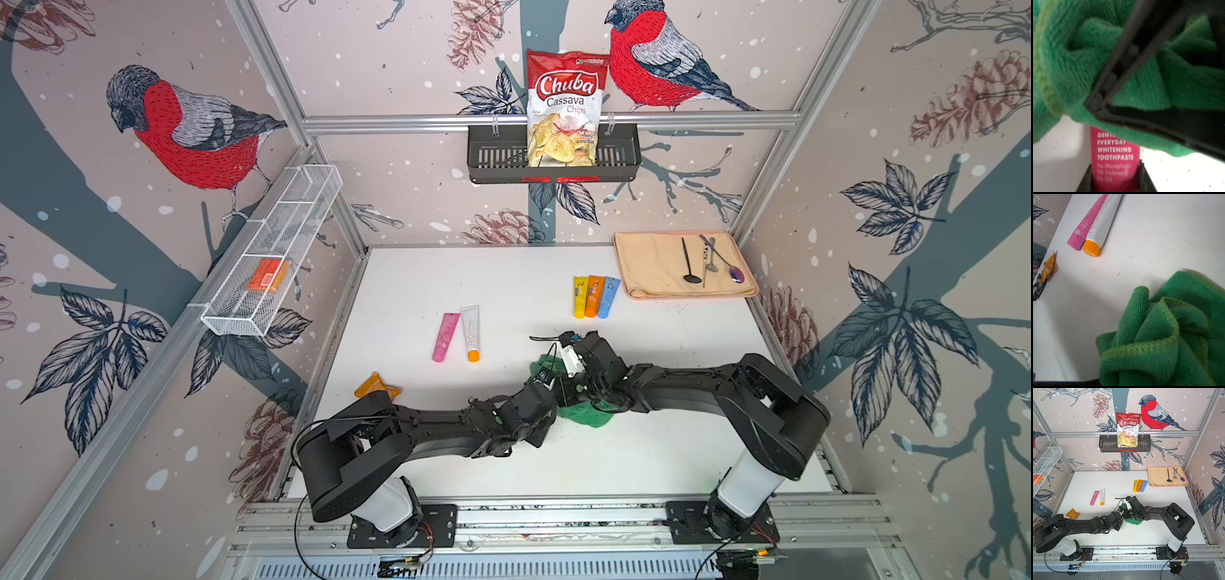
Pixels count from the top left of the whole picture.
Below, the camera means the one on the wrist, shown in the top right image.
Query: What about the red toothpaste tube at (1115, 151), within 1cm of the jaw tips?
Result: nope
